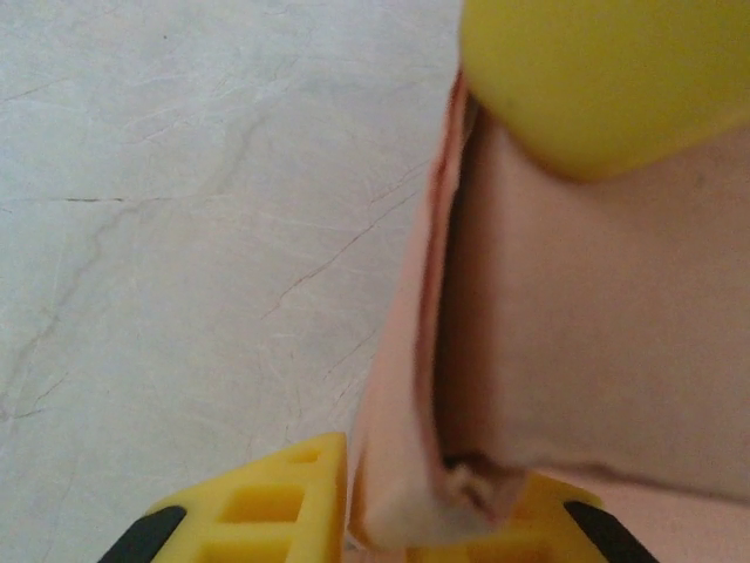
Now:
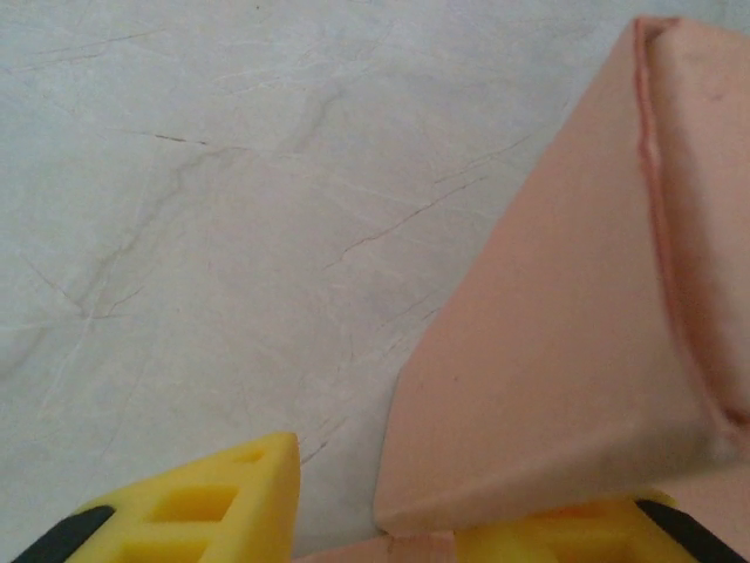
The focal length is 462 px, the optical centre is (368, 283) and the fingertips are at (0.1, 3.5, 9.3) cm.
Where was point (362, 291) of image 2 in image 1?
[305, 337]
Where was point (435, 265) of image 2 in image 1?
[380, 295]
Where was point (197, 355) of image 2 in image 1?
[133, 439]
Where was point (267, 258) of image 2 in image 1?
[200, 317]
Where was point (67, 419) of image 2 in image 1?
out of view
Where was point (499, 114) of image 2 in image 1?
[434, 114]
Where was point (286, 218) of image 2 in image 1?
[216, 269]
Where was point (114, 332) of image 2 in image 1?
[40, 429]
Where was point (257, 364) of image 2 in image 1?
[198, 438]
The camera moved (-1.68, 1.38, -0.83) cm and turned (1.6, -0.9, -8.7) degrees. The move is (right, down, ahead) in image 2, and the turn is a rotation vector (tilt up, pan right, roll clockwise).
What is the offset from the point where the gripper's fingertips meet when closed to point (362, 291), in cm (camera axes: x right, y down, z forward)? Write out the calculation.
In image 1: (305, 337)
Lens distortion: small
Without the rotation = (305, 337) rotated by (-1.6, 0.9, 8.7) degrees = (304, 340)
Shift in x = 304 - 362 = -58 px
Pixels from centre = 304 - 368 = -64 px
Depth = (focal length * move right - pixels from centre * move ahead) / shift = (462 * (-1.68) - (-64) * (-0.83)) / (-58) = (-776.16 - 53.12) / (-58) = -829.28 / (-58) = 14.3 cm
Right of the camera = (x - centre x) * depth / focal length = (362 - 368) * 14.3 / 462 = -0.2 cm
Down from the camera = (y - centre y) * depth / focal length = (291 - 283) * 14.3 / 462 = 0.2 cm
From the fingertips = (right, down, depth) - fingertips = (-0.2, 0.2, 14.3) - (0.1, 3.5, 9.3) = (-0.3, -3.3, 5.0) cm
Between the fingers? no
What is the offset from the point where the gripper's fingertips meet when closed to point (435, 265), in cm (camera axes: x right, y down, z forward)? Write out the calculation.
In image 1: (380, 295)
Lens distortion: small
Without the rotation = (380, 295) rotated by (-1.6, 0.9, 8.7) degrees = (384, 310)
Shift in x = 384 - 435 = -51 px
Pixels from centre = 384 - 368 = 16 px
Depth = (focal length * move right - pixels from centre * move ahead) / shift = (462 * (-1.68) - 16 * (-0.83)) / (-51) = (-776.16 - (-13.28)) / (-51) = -762.88 / (-51) = 15.0 cm
Right of the camera = (x - centre x) * depth / focal length = (435 - 368) * 15.0 / 462 = 2.2 cm
Down from the camera = (y - centre y) * depth / focal length = (265 - 283) * 15.0 / 462 = -0.6 cm
From the fingertips = (right, down, depth) - fingertips = (2.2, -0.6, 15.0) - (0.1, 3.5, 9.3) = (2.1, -4.1, 5.7) cm
Between the fingers? no
